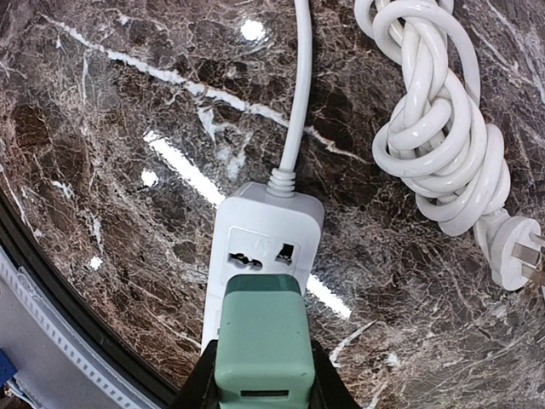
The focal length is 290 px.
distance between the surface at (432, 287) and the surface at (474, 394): 12.6 cm
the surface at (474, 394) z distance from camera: 15.8 cm
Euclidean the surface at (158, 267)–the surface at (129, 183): 6.1 cm
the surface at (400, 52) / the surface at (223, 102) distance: 9.3 cm
